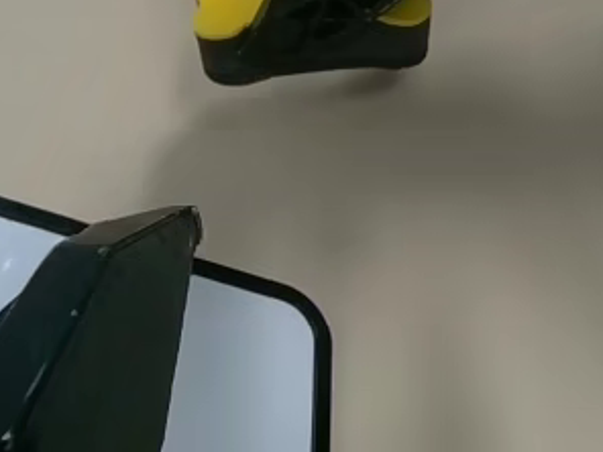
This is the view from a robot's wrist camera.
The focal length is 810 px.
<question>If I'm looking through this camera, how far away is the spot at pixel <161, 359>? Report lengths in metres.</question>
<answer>0.095</answer>
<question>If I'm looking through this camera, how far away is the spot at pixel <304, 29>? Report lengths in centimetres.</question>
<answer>21.9</answer>
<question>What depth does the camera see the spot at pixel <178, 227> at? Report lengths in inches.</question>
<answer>4.0</answer>
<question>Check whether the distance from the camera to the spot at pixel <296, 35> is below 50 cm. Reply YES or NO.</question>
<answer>YES</answer>
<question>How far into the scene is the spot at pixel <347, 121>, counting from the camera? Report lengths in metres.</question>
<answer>0.272</answer>
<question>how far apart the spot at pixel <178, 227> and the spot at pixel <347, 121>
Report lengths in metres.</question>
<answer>0.177</answer>
